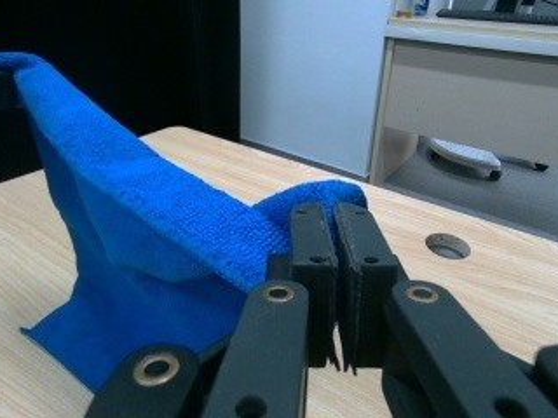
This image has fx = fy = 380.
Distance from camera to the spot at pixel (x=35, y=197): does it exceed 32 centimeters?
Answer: yes
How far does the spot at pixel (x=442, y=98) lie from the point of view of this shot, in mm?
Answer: approx. 1382 millimeters
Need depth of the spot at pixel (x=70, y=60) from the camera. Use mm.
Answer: approx. 1272 millimeters
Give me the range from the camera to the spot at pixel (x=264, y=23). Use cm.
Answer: approx. 163.8 centimeters
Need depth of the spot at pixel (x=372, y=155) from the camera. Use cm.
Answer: approx. 163.3 centimeters
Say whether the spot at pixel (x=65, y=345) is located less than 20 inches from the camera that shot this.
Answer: yes
